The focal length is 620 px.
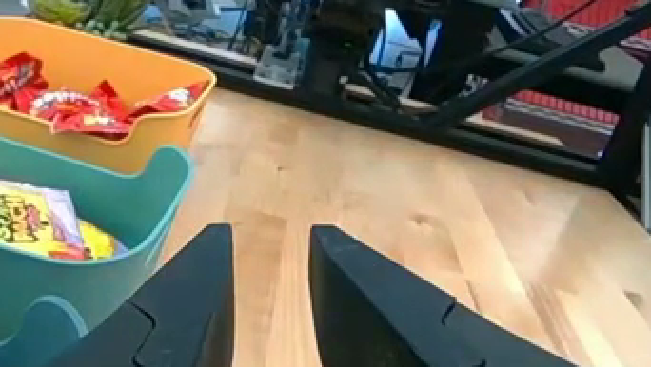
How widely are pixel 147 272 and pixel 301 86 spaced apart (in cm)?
48.9

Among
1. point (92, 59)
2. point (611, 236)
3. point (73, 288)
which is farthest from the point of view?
point (611, 236)

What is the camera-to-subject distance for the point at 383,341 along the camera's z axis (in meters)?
0.07

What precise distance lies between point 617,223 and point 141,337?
71.1 cm

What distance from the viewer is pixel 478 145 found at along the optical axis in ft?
2.53

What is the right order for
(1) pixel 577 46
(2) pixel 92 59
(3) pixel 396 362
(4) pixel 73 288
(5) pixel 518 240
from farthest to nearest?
(1) pixel 577 46
(5) pixel 518 240
(2) pixel 92 59
(4) pixel 73 288
(3) pixel 396 362

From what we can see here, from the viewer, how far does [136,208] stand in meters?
0.36

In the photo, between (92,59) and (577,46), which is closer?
(92,59)

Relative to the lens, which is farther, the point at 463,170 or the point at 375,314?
the point at 463,170

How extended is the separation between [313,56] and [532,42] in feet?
1.93

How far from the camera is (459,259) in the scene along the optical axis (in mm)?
518

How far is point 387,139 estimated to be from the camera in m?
0.73

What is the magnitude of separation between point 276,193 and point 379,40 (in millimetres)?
295

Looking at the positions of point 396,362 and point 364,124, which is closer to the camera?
point 396,362

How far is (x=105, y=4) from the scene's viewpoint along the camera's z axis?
60.5 cm

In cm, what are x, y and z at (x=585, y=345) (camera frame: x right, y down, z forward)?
(17.4, 10.9, 46.0)

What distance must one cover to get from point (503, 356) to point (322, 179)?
51.4 cm

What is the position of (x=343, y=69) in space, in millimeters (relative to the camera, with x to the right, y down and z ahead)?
(20, -136, 739)

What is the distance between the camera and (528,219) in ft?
2.09

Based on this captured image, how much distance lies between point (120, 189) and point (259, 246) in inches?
4.63

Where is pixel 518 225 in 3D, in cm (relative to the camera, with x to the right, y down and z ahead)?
(17.7, 3.8, 61.5)

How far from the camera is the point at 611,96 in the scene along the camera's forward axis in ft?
3.84

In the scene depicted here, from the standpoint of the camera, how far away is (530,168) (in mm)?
784
